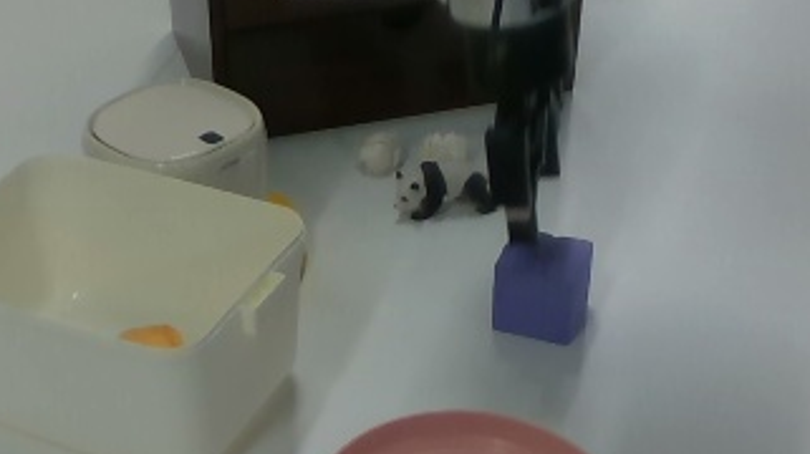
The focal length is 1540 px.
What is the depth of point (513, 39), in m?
1.043
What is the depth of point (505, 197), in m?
1.073
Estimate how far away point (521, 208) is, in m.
1.100
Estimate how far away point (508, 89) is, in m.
1.063
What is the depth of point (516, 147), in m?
1.051
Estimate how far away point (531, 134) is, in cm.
108.5
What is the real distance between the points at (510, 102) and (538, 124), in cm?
3.1
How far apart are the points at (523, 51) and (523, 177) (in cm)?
8.6
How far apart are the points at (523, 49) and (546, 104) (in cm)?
5.7
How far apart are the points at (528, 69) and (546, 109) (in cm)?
4.4
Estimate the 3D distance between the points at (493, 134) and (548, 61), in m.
0.063
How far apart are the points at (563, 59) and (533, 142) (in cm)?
6.6
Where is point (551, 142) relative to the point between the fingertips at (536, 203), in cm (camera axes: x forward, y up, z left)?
1.5, 4.7, -1.5
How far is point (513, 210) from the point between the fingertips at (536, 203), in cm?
6.3
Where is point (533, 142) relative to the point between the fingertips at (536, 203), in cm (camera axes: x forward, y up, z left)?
-5.8, 3.9, 1.4
